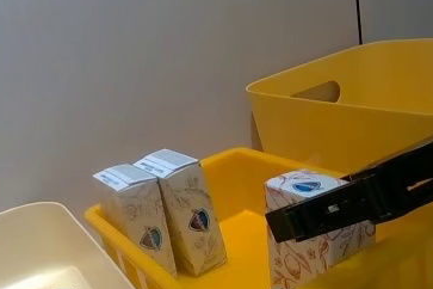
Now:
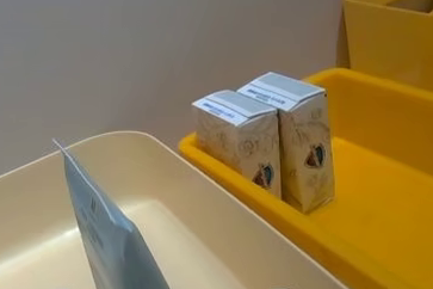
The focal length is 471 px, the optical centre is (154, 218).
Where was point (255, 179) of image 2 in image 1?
[143, 241]
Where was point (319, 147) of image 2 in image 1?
[201, 212]
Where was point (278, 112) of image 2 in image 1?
[158, 180]
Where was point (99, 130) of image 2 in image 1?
[22, 202]
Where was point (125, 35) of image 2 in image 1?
[43, 119]
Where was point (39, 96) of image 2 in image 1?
out of view
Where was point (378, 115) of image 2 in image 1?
hidden
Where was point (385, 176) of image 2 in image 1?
hidden
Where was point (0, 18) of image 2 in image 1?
out of view
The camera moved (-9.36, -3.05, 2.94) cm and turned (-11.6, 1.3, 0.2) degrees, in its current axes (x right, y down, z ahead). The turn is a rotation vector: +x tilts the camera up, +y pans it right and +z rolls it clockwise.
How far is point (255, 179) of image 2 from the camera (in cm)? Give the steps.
In image 1: (143, 241)
Lens distortion: small
Without the rotation = (143, 241) rotated by (11.6, -1.3, -0.2) degrees = (132, 145)
Shift in x = 132 − 255 = -123 px
Pixels from centre = 132 − 154 = -22 px
Depth = (focal length × move right − pixels from centre × move ahead) ÷ shift = (471 × (-9.36) − (-22) × 2.94) ÷ (-123) = (-4408.56 − (-64.68)) ÷ (-123) = -4343.88 ÷ (-123) = 35.3 cm
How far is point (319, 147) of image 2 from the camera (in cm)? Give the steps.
In image 1: (201, 212)
Lens distortion: small
Without the rotation = (201, 212) rotated by (11.6, -1.3, -0.2) degrees = (191, 115)
Shift in x = 191 − 319 = -128 px
Pixels from centre = 191 − 154 = 37 px
Depth = (focal length × move right − pixels from centre × move ahead) ÷ shift = (471 × (-9.36) − 37 × 2.94) ÷ (-128) = (-4408.56 − 108.78) ÷ (-128) = -4517.34 ÷ (-128) = 35.3 cm
